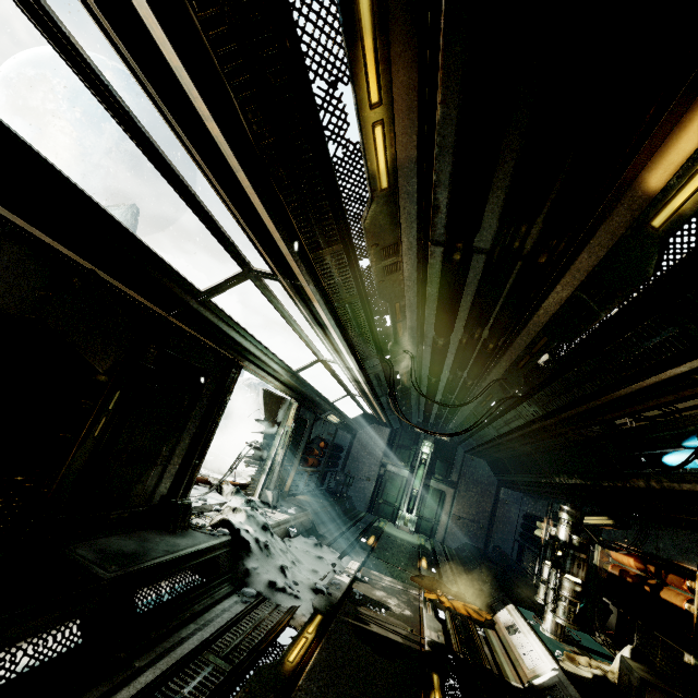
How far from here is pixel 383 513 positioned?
53.4ft

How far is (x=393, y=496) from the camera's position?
1642 centimetres

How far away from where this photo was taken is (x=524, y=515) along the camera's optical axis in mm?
14781

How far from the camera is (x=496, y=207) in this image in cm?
330

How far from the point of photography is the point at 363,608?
609cm

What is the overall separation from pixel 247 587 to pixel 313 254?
4.98 m

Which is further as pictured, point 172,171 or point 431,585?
point 431,585

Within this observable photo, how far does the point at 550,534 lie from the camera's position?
7723mm

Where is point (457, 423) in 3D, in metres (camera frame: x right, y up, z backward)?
(4.17, -2.87, -13.41)

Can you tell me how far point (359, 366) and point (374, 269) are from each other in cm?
337

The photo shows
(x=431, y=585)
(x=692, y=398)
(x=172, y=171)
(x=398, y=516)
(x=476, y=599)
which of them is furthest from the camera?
(x=398, y=516)

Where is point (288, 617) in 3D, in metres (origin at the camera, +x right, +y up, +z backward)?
(-0.84, -3.72, -4.83)

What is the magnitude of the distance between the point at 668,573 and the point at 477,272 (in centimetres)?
680

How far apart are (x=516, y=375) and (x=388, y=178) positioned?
4532 mm

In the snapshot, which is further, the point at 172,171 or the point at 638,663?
the point at 638,663

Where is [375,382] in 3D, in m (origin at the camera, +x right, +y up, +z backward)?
(0.67, -0.83, -8.75)

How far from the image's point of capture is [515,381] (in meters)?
6.34

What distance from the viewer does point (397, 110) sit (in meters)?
2.46

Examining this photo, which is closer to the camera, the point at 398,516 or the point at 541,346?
the point at 541,346

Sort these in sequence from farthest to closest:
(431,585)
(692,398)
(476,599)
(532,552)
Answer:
(532,552) > (476,599) > (431,585) > (692,398)

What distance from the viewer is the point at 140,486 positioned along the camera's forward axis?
4.87m

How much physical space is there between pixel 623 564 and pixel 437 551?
6.83m

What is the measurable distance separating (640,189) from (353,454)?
16.3 meters
